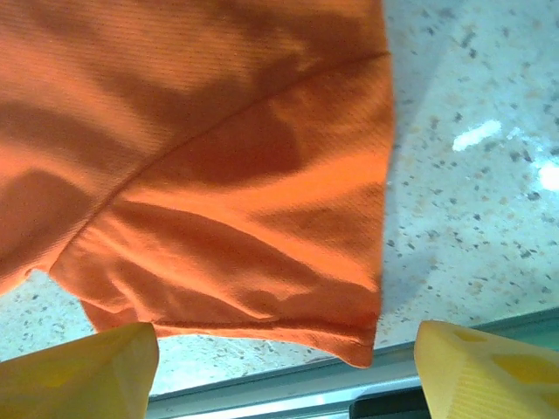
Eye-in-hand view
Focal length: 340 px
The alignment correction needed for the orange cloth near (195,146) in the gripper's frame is 3 cm to the left and 4 cm up.
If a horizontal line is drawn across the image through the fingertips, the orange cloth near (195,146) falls above it.
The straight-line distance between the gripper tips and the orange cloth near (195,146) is 8 cm.
